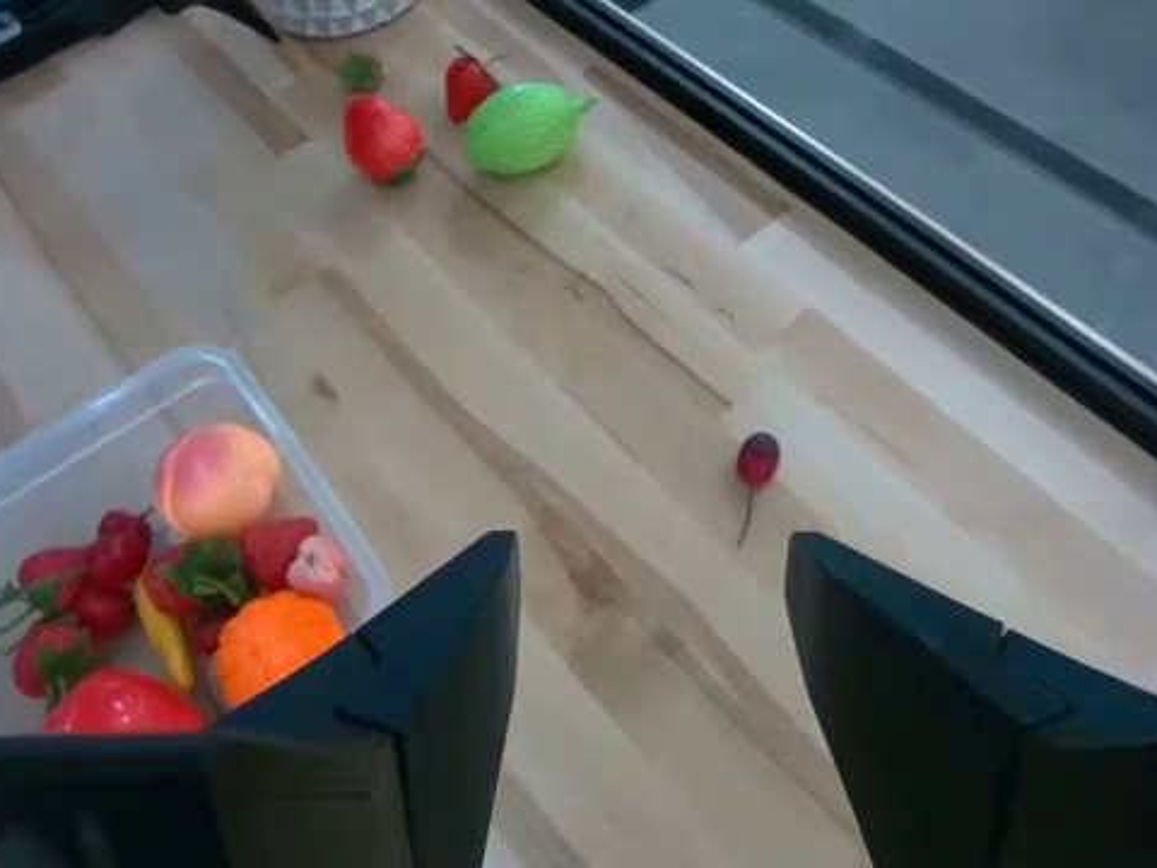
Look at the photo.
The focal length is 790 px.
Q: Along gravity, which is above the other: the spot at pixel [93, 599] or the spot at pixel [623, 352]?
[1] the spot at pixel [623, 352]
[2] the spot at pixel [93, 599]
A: [2]
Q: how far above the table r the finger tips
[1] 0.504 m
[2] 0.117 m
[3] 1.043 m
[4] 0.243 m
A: [4]
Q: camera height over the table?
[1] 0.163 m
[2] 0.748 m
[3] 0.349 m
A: [3]
